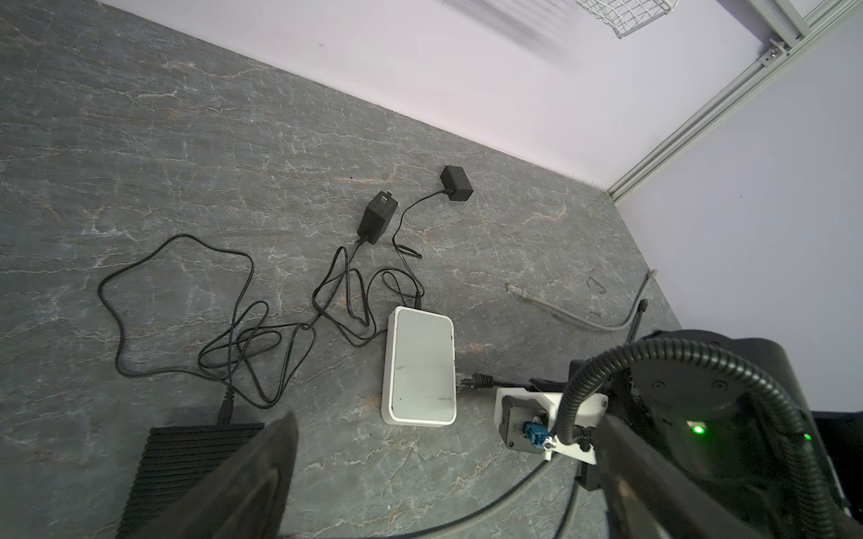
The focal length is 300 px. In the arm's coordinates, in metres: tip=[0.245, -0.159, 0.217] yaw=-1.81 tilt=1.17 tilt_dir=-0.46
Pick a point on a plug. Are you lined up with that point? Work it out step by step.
Plug: pixel (382, 206)
Where the gripper would land if it went straight down: (315, 485)
Gap right in the picture ≈ 0.009 m
Gap up in the picture ≈ 0.247 m
Picture right, in the arm's axes = (cos(yaw), sin(yaw)) = (cos(-1.81), sin(-1.81)) = (-0.237, -0.972)
Picture up, in the arm's axes = (-sin(yaw), cos(yaw)) = (0.972, -0.237)
Move = gap right × picture right + gap up × picture up = 0.009 × (-0.237, -0.972) + 0.247 × (0.972, -0.237) = (0.238, -0.067) m
Goal = tip + move = (0.245, -0.159) + (0.238, -0.067) = (0.483, -0.226) m
Length of the move = √(0.238² + (-0.067)²) = 0.247 m
Lined up (within 0.02 m)? 0.247 ≥ 0.02, so no
